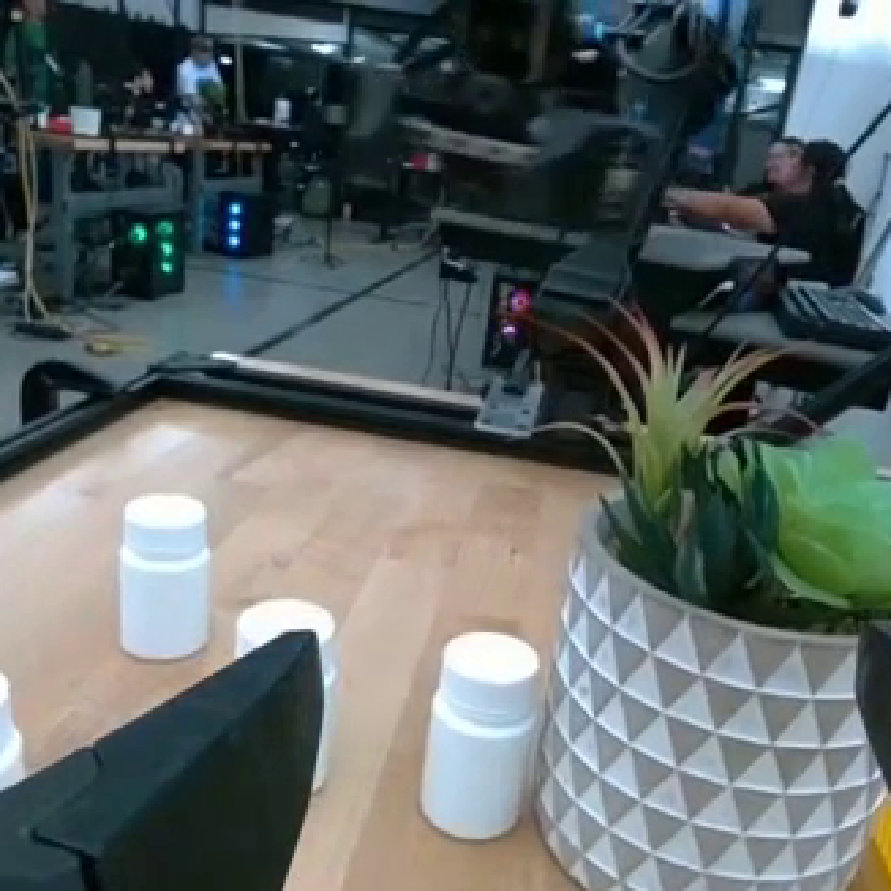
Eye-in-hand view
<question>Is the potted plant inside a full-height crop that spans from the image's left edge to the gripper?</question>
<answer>No</answer>
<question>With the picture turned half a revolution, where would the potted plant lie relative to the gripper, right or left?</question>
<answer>Left</answer>
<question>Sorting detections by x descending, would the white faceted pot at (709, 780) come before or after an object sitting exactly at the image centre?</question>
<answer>Before</answer>
